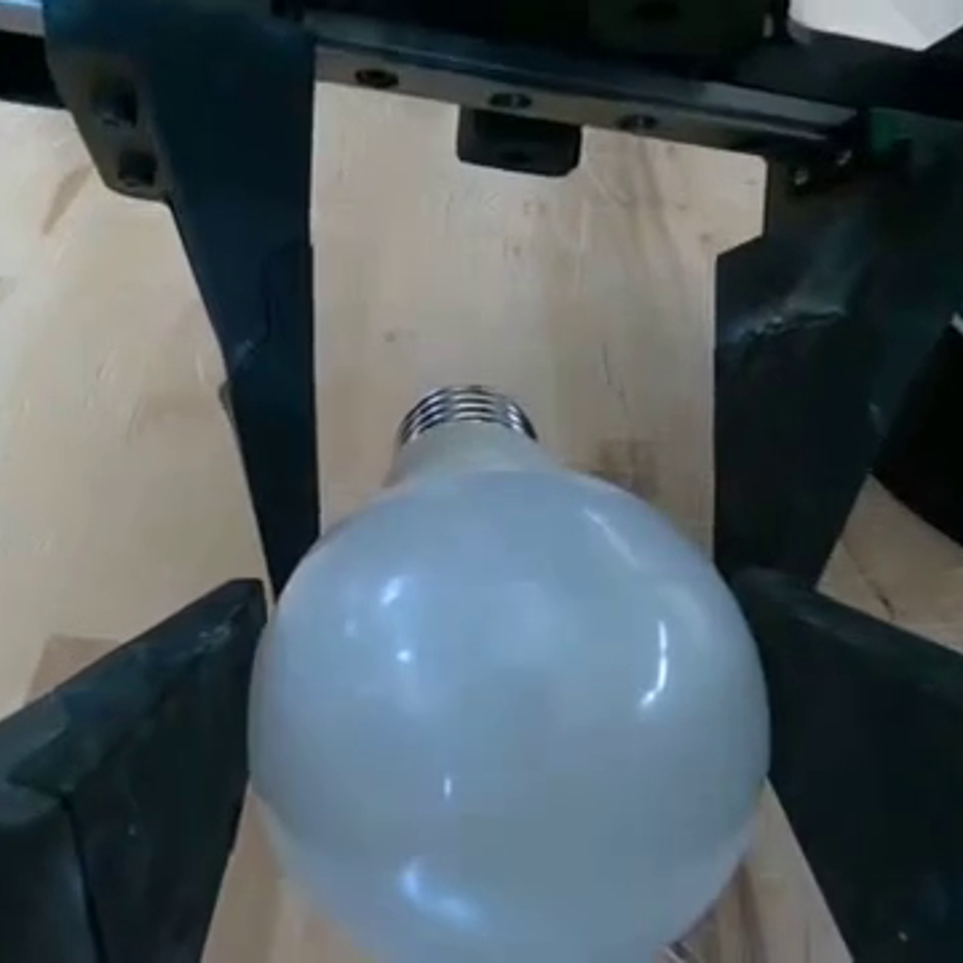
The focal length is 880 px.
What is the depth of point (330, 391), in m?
0.188
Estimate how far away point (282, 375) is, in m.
0.103
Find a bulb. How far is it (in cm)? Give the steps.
Pixel: (509, 699)
Endpoints: (296, 569), (718, 889)
Apparent size = √((718 - 296)² + (889 - 569)²) = 530 px
Physical size ≈ 5.3 cm
Depth = focal length × physical size / apparent size = 880 × 5.3 / 530 = 8.8 cm
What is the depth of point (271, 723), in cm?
8.8
